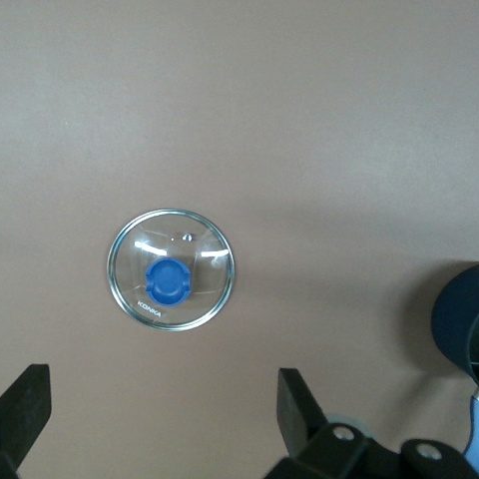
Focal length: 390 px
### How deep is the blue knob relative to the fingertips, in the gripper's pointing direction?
Approximately 31.5 cm

